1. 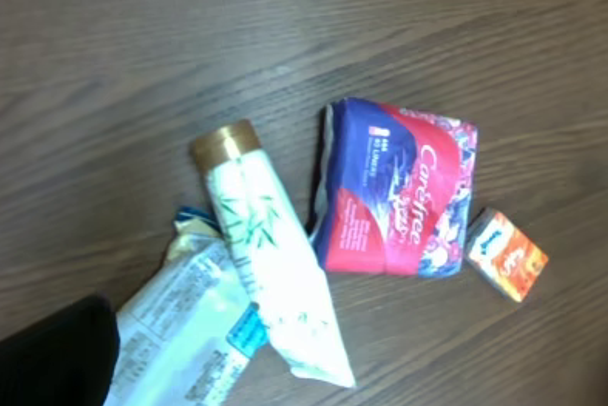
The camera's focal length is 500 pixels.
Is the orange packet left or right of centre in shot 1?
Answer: right
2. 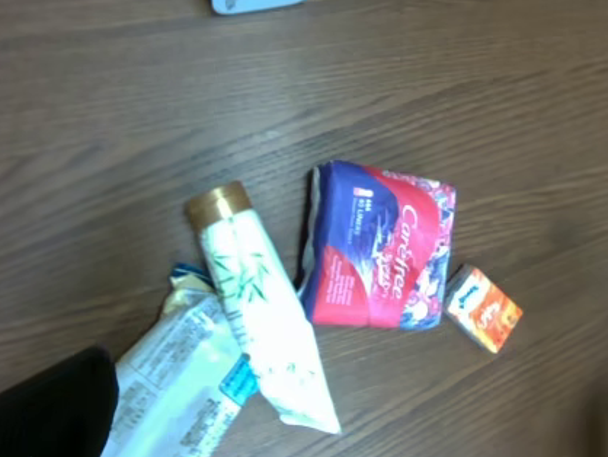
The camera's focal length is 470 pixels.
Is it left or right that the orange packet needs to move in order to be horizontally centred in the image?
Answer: left
